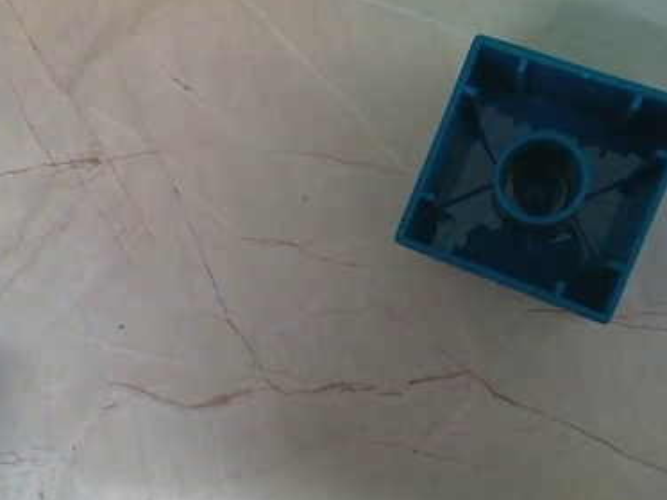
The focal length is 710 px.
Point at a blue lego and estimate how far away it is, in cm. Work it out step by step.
Position in the image: (551, 161)
Edge pixels: (439, 129), (653, 215)
Size in pixels = sqrt((653 - 439)**2 + (215 - 129)**2) = 231 px
Actual size ~ 3.1 cm
Distance from the camera = focal length * actual size / size in pixels = 710 * 3.1 / 231 = 9.5 cm
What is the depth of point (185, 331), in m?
0.134
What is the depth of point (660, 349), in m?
0.113
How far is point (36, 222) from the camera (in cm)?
14.3
